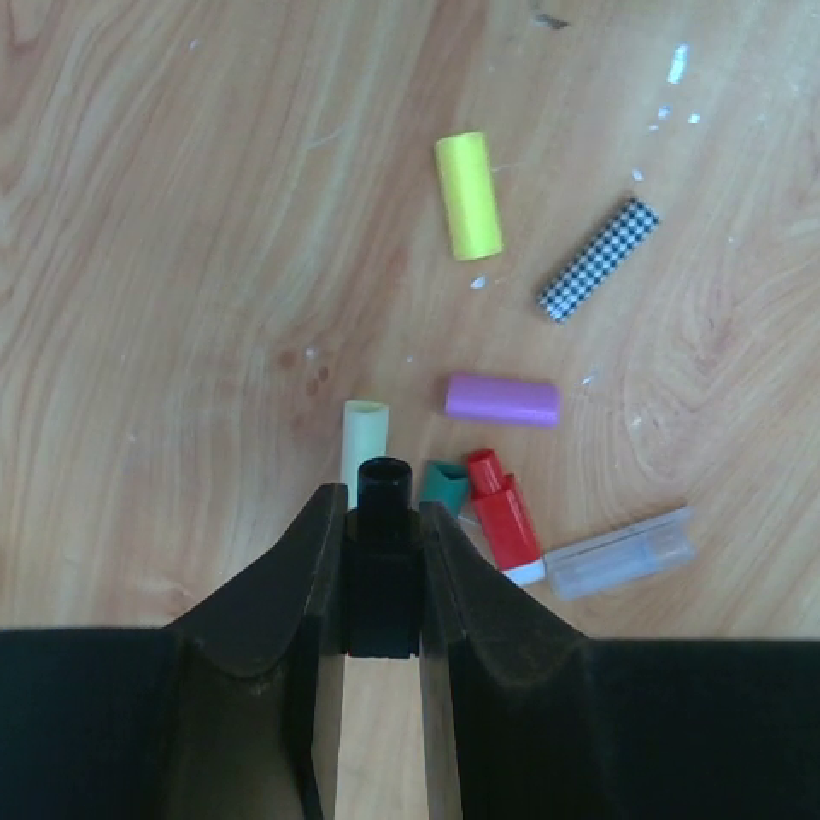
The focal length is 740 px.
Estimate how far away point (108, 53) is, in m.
0.193
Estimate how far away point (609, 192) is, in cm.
18.7
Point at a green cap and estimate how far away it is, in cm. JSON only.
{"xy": [445, 477], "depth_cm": 20.8}
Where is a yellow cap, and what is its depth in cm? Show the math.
Position in the image: (465, 171)
Opposite edges: (458, 135), (479, 257)
Size in pixels = sqrt((479 - 458)**2 + (257 - 135)**2) = 124 px
Physical size ~ 3.0 cm
Depth = focal length * physical size / size in pixels = 740 * 3.0 / 124 = 17.9 cm
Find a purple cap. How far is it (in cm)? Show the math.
Position in the image: (486, 400)
Opposite edges: (446, 394), (560, 408)
Size in pixels = sqrt((560 - 446)**2 + (408 - 394)**2) = 115 px
Physical size ~ 3.0 cm
Depth = focal length * physical size / size in pixels = 740 * 3.0 / 115 = 19.3 cm
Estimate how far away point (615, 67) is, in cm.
17.8
